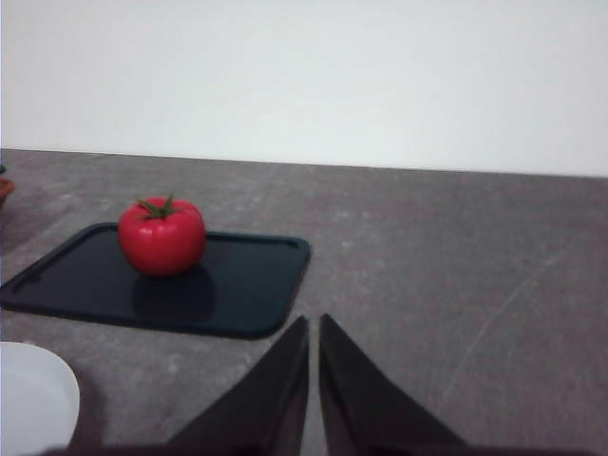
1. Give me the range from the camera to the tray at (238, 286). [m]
0.398 meters.
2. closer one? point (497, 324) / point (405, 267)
Point (497, 324).
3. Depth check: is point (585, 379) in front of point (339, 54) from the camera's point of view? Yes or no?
Yes.
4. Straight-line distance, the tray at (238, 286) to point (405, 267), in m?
0.166 meters.
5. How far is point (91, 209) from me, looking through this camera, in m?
0.568 meters.
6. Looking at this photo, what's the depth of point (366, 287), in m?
0.401 meters.
